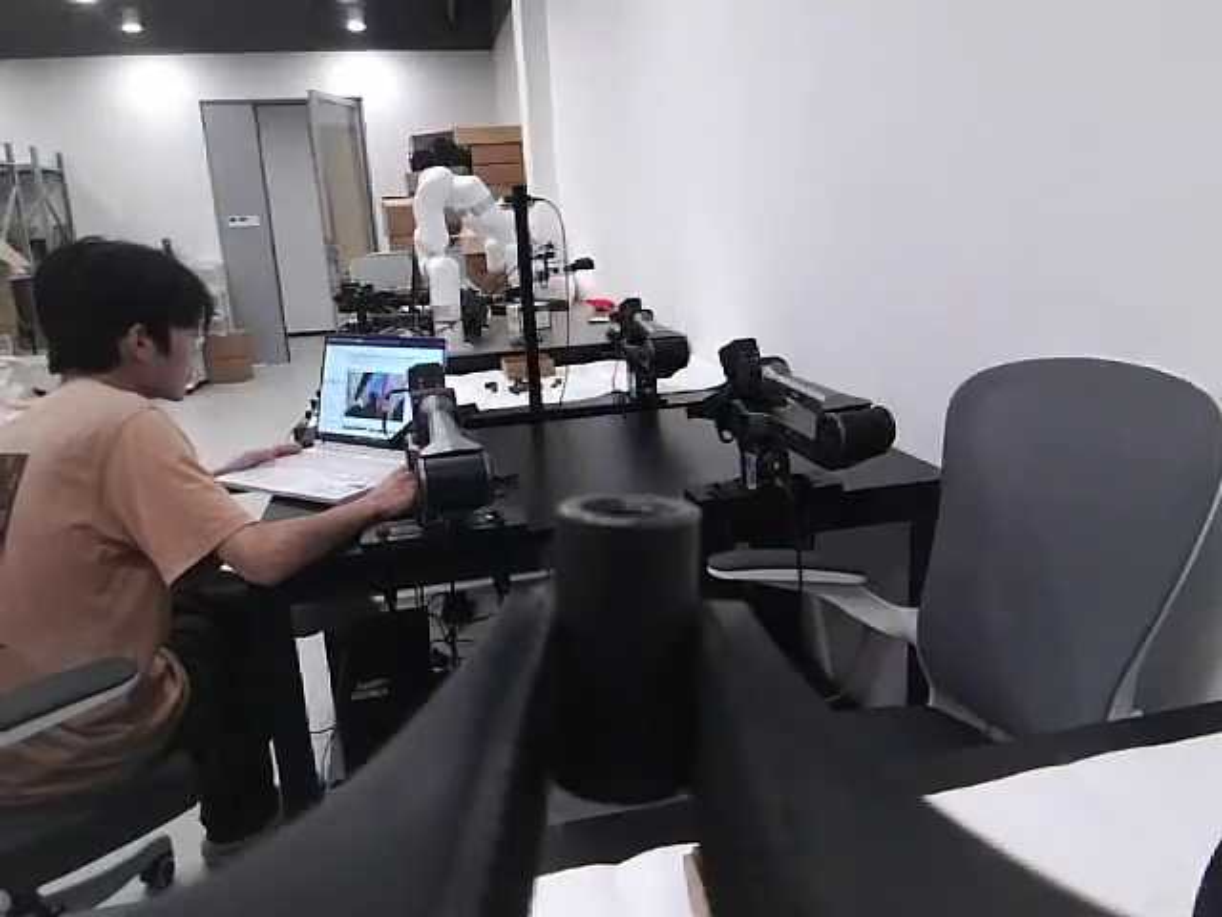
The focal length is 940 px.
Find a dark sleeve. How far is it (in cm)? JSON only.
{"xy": [621, 554], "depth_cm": 10.8}
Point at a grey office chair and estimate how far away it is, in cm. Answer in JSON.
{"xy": [1089, 554], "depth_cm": 113.2}
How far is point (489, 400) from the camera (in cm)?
251.5
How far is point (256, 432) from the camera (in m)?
5.15
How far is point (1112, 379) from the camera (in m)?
1.17
